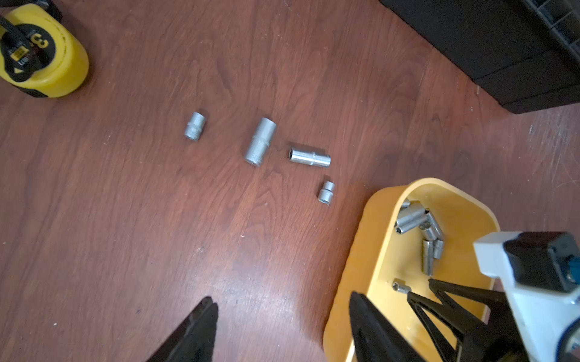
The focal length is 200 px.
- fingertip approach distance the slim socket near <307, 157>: 15.6 centimeters
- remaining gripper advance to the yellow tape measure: 11.6 centimeters
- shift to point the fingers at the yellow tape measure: 18.1 centimeters to the left, 9.6 centimeters up
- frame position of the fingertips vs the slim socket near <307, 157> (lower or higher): lower
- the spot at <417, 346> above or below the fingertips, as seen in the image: below
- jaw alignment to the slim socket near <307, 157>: 2.4 centimeters to the right, 1.0 centimeters up
